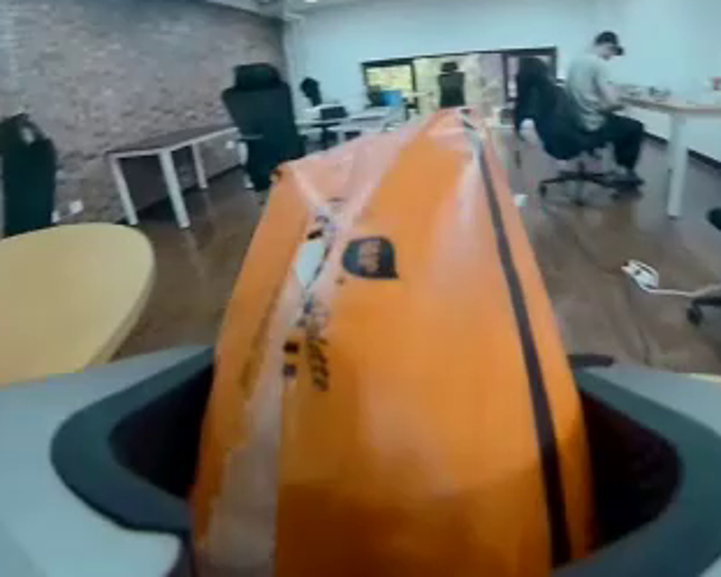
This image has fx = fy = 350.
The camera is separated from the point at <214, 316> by 6 feet.
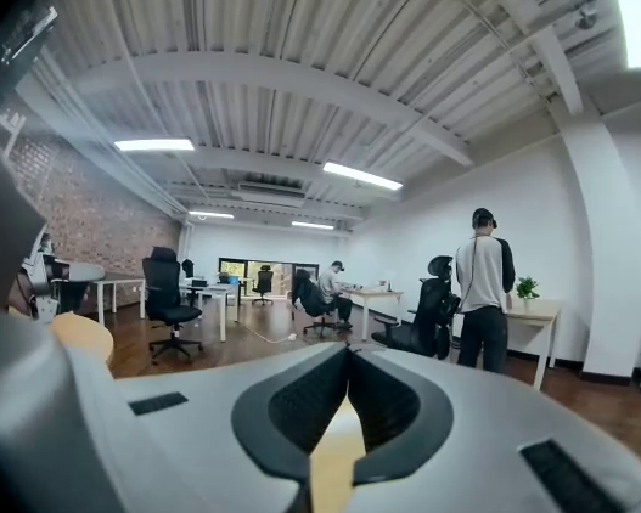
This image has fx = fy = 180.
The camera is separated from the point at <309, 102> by 6 feet.
